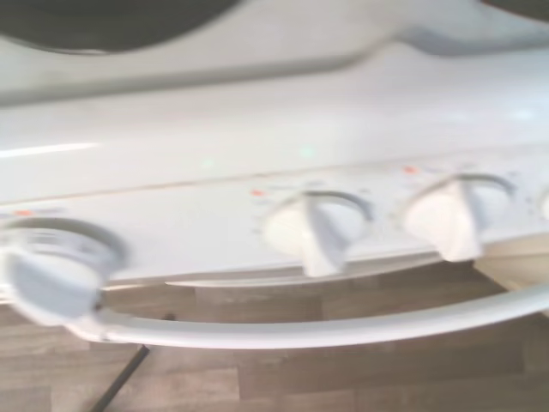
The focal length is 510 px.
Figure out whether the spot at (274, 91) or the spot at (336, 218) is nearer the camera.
the spot at (274, 91)
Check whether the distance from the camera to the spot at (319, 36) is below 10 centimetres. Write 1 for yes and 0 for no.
0
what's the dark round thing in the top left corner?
a stove burner
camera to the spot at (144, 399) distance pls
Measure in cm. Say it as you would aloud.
one hundred eleven centimetres
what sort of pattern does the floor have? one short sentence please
it has a brownish-grey wood plank pattern.
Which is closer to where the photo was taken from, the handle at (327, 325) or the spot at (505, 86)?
the spot at (505, 86)
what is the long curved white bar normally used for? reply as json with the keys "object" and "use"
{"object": "oven door handle", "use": "pulling the oven door open and closed"}
